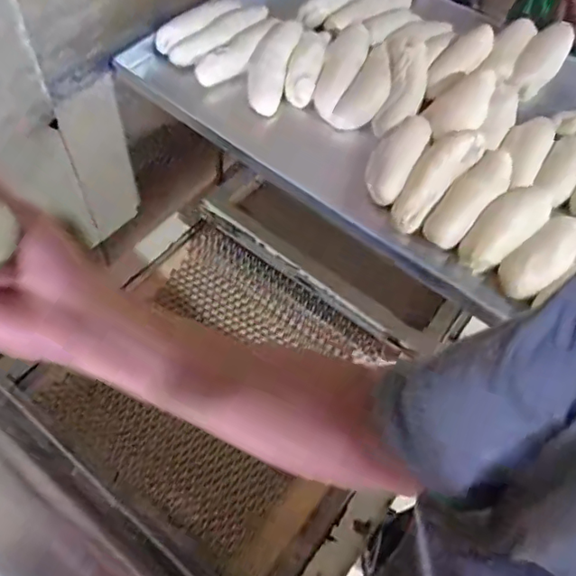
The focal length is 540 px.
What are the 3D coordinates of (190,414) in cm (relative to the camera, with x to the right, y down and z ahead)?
(-6.3, 8.1, 34.8)

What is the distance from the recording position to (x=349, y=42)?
756 mm

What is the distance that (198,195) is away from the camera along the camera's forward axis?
0.918 metres

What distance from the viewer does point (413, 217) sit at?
0.618 metres

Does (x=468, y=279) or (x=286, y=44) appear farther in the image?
(x=286, y=44)

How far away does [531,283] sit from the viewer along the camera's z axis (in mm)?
601

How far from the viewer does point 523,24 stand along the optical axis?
2.503 feet

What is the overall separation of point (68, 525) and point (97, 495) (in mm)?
136

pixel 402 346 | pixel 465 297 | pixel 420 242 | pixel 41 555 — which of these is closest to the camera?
pixel 41 555

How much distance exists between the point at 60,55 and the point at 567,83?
27.87 inches

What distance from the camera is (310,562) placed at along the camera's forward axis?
0.632m

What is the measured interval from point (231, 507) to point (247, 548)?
46 millimetres

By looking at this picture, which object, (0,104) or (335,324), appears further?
(335,324)

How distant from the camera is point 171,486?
0.634 metres

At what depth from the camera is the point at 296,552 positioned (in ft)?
2.079

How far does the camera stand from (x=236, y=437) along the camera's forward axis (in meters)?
0.358

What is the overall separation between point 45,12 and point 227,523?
0.626 meters

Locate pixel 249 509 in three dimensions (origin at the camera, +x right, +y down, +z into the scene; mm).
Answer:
(-46, 257, 644)

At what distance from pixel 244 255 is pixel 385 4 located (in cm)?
45.0

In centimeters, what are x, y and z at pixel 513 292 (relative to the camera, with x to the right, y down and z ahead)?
(24.0, 0.5, 59.6)

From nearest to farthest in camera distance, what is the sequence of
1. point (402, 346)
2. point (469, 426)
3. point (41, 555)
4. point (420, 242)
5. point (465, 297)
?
point (469, 426) → point (41, 555) → point (465, 297) → point (420, 242) → point (402, 346)

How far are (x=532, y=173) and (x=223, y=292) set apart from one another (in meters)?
0.473
